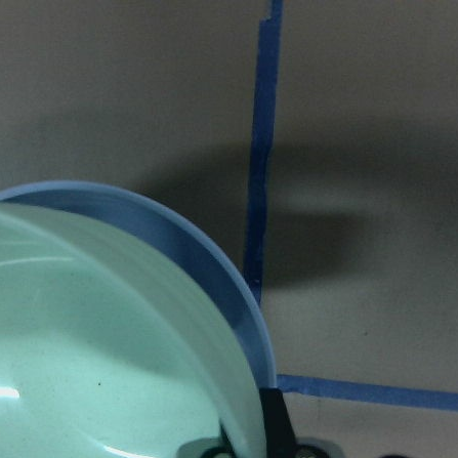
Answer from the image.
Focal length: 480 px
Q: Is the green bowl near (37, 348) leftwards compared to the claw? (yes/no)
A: yes
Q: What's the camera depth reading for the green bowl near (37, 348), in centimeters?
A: Approximately 18.8 cm.
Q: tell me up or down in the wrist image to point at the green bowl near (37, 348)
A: Shift up, then it points at the green bowl near (37, 348).
